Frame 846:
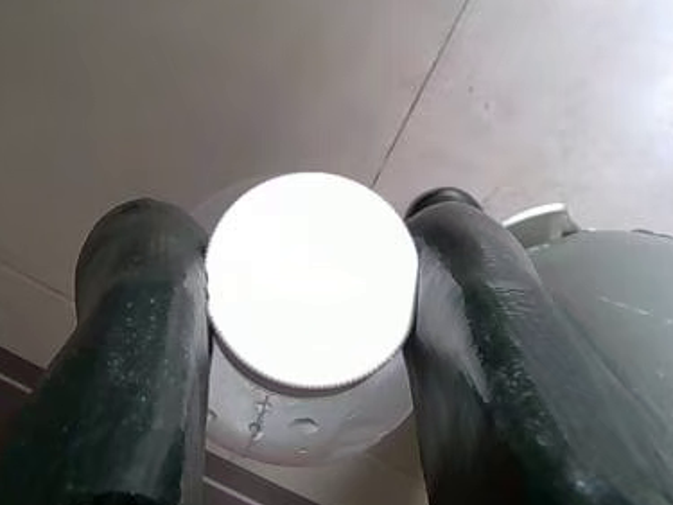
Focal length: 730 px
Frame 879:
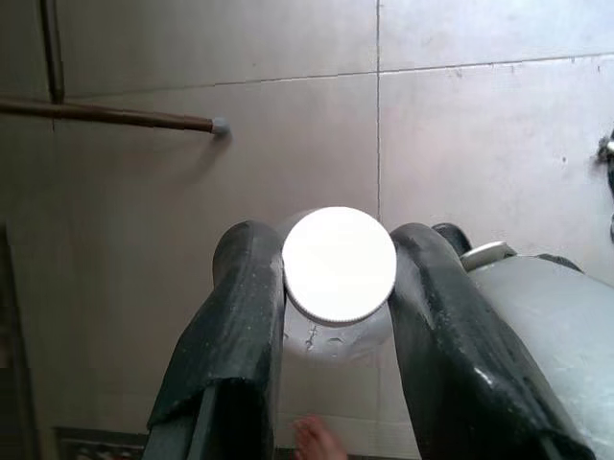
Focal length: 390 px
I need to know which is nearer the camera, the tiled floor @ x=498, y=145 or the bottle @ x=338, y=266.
The bottle
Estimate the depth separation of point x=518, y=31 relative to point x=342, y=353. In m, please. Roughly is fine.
~0.46 m
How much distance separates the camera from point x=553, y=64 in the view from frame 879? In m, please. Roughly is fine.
~0.58 m
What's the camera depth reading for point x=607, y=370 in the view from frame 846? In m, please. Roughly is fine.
~0.07 m
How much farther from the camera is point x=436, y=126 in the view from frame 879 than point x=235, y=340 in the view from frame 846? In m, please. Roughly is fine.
0.54 m
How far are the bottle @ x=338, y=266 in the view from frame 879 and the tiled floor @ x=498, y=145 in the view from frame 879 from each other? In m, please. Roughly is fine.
~0.61 m
